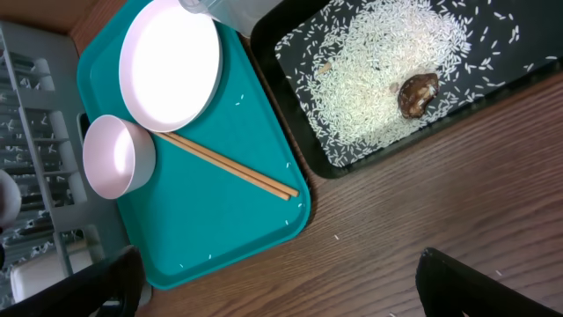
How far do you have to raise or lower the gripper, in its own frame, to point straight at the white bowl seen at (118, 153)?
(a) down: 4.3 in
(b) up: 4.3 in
(a) down: 4.3 in
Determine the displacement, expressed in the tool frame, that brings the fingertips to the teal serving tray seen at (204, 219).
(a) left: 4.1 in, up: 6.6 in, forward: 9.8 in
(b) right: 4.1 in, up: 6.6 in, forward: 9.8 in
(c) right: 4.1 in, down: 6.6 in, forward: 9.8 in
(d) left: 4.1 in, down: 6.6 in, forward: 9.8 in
(d) left: 4.1 in, down: 6.6 in, forward: 9.8 in
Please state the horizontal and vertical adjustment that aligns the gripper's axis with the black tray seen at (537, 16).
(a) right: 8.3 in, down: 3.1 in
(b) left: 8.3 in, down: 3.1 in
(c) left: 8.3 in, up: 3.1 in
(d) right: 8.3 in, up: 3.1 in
(d) right: 8.3 in, up: 3.1 in
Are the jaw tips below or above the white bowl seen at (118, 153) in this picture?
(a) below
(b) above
(a) below
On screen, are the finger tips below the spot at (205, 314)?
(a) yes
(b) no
(b) no
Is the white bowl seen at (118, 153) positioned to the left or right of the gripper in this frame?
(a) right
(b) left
(b) left
